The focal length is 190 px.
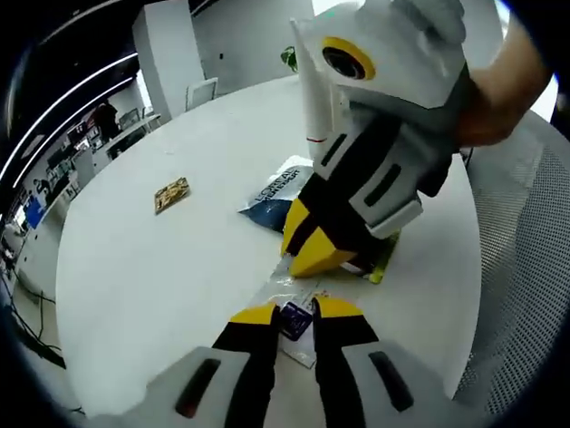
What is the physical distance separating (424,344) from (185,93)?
3.205m

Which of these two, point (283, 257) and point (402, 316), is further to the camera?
point (283, 257)

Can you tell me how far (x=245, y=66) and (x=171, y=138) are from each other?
2789 mm

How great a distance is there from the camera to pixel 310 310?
0.396 ft

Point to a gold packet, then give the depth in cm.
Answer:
(171,194), 25.7 cm

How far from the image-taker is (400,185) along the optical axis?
3.14 inches

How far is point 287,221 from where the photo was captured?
140 millimetres

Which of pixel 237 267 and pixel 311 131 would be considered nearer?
pixel 237 267

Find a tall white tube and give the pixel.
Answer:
(316, 95)

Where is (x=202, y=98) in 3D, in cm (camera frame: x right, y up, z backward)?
(-57.5, 79.8, -106.3)

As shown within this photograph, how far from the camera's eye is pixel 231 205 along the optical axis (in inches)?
8.42

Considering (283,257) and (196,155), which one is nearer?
(283,257)

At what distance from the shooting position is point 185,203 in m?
0.235

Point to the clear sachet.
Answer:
[297, 319]

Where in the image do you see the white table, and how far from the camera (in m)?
[130, 277], 0.159 m

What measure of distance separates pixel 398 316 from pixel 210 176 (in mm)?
287

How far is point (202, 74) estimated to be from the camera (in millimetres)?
2246

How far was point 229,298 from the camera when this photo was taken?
0.446 feet

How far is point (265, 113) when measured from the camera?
471 millimetres

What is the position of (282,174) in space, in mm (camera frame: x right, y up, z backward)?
(-3, 49, -237)

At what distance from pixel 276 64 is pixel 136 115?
2666 millimetres
